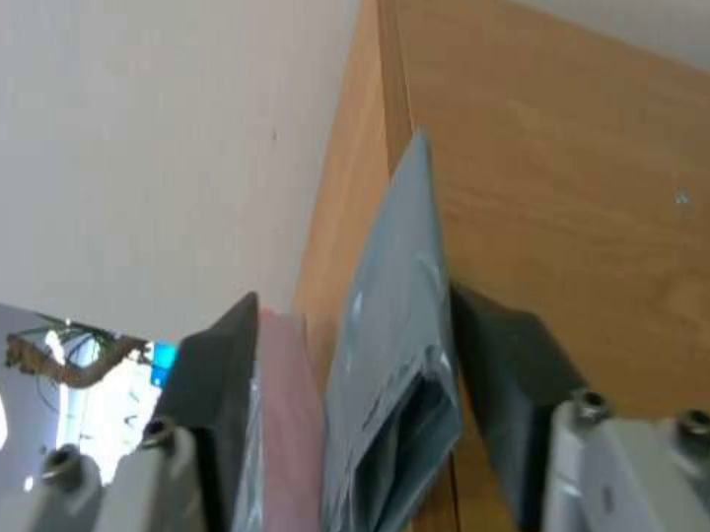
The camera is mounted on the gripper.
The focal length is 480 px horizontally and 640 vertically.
Depth to pixel (171,169), please. Answer in centimeters. 47.5cm
Are the camera and pixel (464,229) separated by more than 40cm? Reply YES or NO. NO
Depth of pixel (477,355) from the viewer (centimeters)? 11.0cm
Estimate the distance from the camera to pixel (45,56). Answer in centimeters. 40.6cm
From this vantage point, how far off is pixel (634,79) (centimeters)? 33.8cm
Pixel (322,61): less than 60cm from camera? Reply YES or NO. YES
Give me the range from the camera to pixel (479,481). Answer in centimeters. 12.8cm
Give the 3D distance separating pixel (322,61) and pixel (171,169). Answer in centimeters. 17.6cm
